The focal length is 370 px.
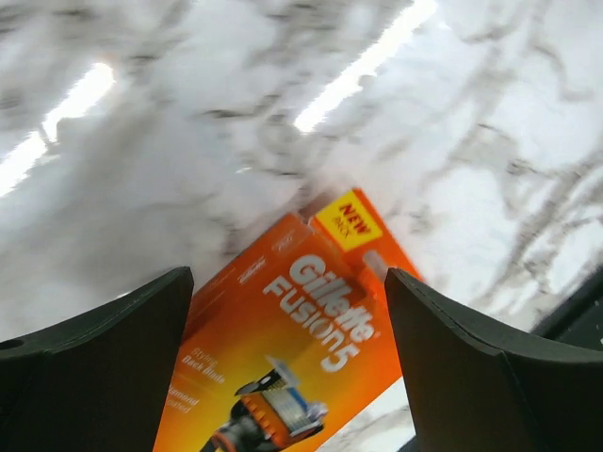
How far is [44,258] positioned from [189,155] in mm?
65

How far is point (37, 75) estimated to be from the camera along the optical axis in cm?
11.2

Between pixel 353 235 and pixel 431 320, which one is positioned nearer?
pixel 431 320

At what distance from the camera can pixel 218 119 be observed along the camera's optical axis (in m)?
0.135

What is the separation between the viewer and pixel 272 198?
0.504 feet

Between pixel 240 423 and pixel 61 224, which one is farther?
pixel 240 423

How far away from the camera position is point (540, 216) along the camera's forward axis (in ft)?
0.699

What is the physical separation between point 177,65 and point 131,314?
8.2 centimetres

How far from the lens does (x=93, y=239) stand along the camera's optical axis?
136mm

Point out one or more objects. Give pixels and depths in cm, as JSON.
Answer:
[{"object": "orange pack", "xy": [283, 348], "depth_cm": 15.5}]

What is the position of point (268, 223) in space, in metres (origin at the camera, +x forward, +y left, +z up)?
(0.157, 0.015, 0.003)

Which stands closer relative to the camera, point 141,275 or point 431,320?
point 431,320

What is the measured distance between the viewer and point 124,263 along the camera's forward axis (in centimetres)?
14.3

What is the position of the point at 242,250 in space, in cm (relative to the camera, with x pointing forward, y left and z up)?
(15.8, 2.6, -0.8)

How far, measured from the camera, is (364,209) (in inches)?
5.88

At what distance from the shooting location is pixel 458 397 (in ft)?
0.273

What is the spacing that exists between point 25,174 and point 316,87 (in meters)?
0.106

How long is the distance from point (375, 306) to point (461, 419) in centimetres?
7.9
